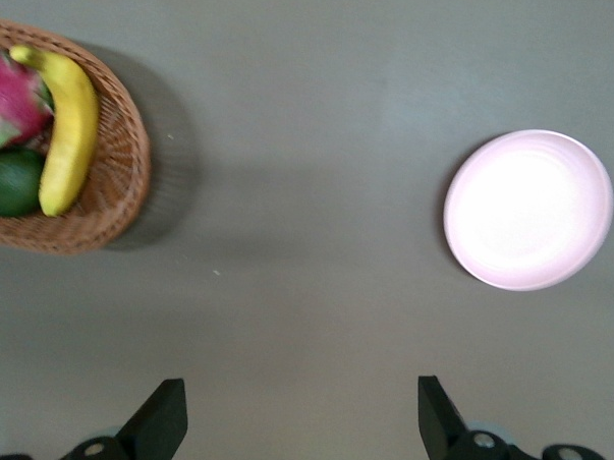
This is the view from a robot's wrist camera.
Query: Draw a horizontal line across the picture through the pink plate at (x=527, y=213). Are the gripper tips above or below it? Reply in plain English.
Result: In the picture, the gripper tips are below the pink plate at (x=527, y=213).
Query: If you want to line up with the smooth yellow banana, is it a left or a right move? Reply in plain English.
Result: My answer: left.
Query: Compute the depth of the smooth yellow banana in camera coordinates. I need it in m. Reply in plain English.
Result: I'd estimate 0.445 m.
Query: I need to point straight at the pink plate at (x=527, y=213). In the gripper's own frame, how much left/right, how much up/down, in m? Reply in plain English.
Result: Move 0.265 m to the right and 0.056 m up.
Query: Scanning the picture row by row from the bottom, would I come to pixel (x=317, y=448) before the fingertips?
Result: Yes.
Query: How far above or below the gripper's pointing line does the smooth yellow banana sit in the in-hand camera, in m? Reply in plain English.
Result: Jog 0.120 m up.
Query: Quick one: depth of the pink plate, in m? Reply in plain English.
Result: 0.493 m.
